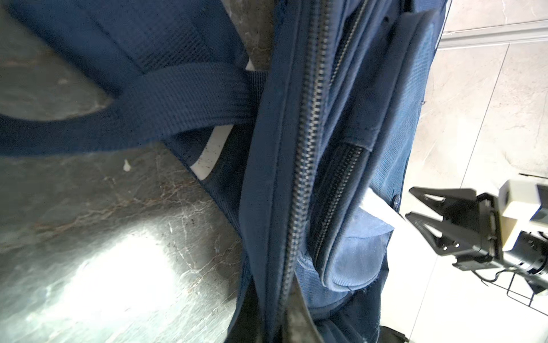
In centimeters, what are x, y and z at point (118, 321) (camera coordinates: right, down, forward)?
(-7.3, 6.9, 9.0)

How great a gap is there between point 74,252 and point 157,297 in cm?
4.7

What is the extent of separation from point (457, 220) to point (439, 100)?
515 mm

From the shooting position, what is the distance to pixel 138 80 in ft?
0.209

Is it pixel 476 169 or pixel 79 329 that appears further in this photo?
pixel 476 169

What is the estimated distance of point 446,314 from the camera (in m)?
0.658

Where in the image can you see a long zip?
(299, 190)

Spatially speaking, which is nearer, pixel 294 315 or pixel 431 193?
pixel 294 315

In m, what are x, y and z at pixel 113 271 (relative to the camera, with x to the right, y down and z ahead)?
(-0.070, 0.044, 0.084)

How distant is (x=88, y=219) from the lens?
0.074 m

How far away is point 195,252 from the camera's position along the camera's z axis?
114 mm

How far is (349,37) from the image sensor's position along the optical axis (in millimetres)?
70

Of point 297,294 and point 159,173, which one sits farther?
point 159,173

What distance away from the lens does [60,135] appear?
6.1cm

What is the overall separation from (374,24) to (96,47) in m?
0.096

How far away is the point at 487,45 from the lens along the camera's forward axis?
1.804 ft

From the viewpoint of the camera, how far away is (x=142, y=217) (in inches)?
3.48

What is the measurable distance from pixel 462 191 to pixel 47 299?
446mm
